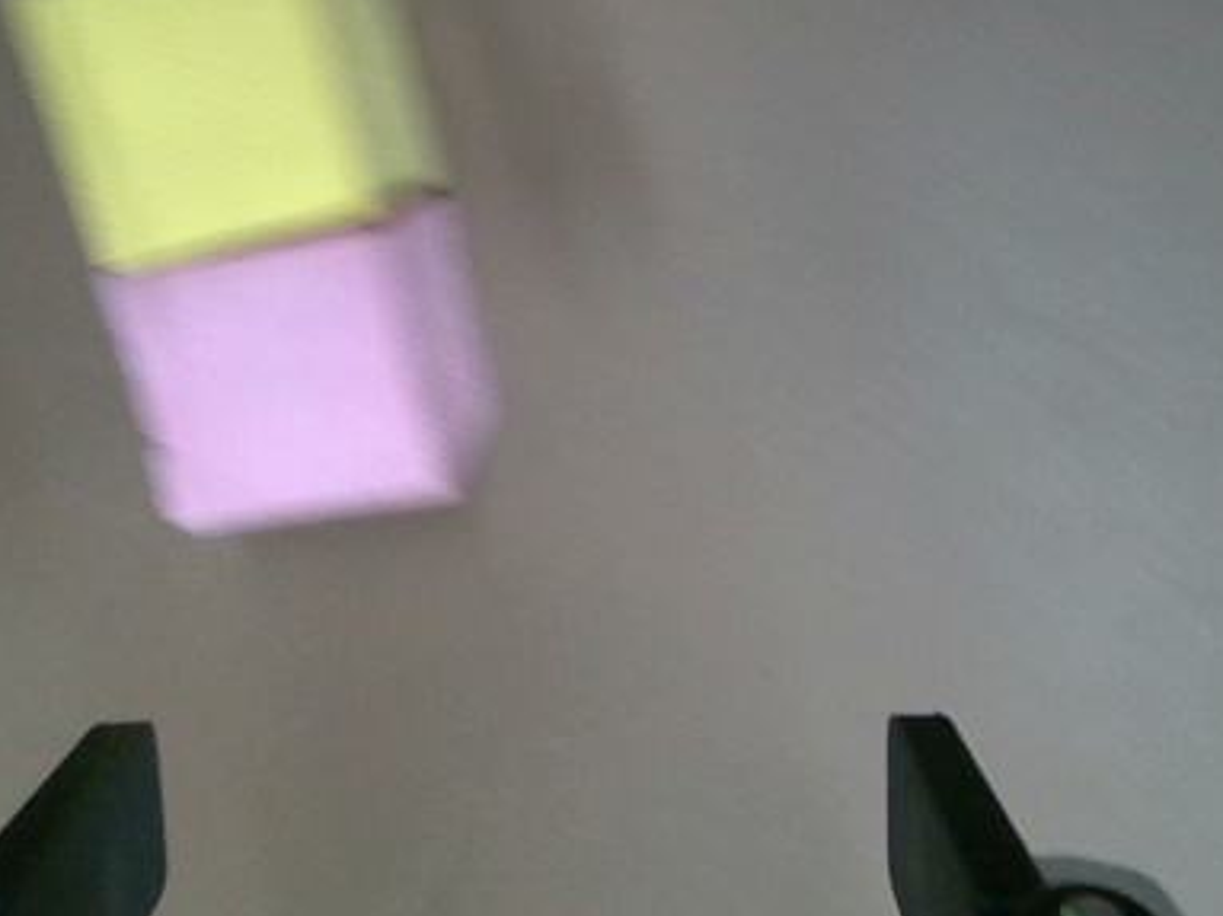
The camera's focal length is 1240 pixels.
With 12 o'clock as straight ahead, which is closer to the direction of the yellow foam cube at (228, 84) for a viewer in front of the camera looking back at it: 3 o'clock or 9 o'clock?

3 o'clock

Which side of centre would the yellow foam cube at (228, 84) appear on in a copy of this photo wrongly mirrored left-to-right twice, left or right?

left

